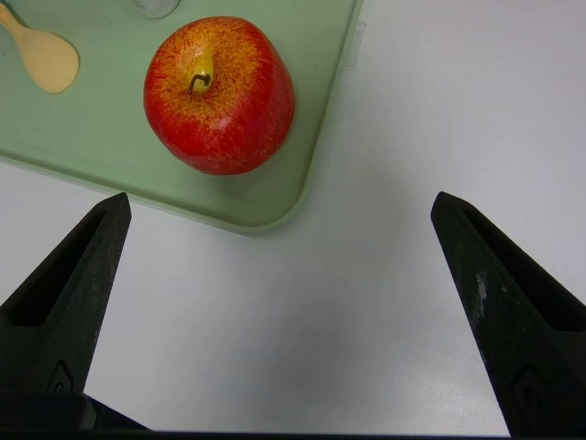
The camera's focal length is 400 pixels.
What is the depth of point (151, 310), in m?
0.27
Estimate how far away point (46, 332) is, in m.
0.07
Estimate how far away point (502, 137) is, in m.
0.21
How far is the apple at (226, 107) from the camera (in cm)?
20.1
